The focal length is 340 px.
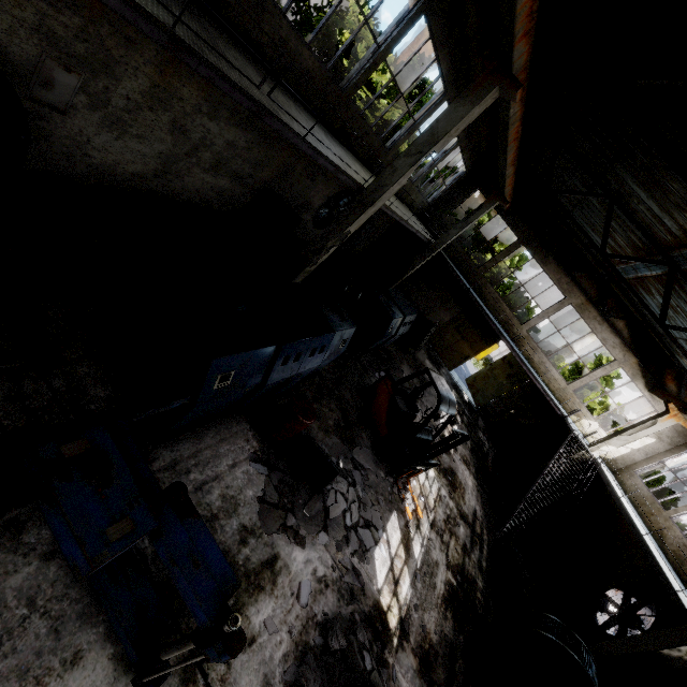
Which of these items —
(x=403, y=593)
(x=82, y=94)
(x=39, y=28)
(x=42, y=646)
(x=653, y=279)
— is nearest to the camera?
(x=42, y=646)

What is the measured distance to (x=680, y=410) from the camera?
14539mm

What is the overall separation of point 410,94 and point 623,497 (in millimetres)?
25933

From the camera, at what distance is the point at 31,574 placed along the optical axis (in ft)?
11.4

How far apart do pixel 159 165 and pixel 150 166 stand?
0.62 feet

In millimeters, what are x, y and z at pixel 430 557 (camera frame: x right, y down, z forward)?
(2238, 5479, 8789)

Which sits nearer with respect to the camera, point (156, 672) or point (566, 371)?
point (156, 672)

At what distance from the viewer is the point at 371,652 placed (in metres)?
5.89

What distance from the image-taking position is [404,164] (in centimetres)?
836

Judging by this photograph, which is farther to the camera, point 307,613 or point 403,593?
point 403,593

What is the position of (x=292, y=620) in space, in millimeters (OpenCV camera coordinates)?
(-770, 4191, 5188)

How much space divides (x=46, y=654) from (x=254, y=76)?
8.06 meters

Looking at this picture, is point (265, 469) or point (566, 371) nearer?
point (265, 469)

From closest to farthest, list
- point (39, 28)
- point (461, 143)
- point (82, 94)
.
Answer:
point (39, 28), point (82, 94), point (461, 143)

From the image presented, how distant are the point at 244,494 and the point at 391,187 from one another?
757 centimetres

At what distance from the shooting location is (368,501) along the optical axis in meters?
8.20

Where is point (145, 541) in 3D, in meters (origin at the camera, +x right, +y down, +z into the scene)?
(-2.52, 2.52, 4.36)

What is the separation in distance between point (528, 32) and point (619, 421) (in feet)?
153

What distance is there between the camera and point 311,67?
791 centimetres

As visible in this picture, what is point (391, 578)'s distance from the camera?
729 centimetres

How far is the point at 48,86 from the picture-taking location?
5449mm

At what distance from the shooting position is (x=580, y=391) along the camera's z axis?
1503 inches

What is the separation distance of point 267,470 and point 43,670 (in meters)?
3.61
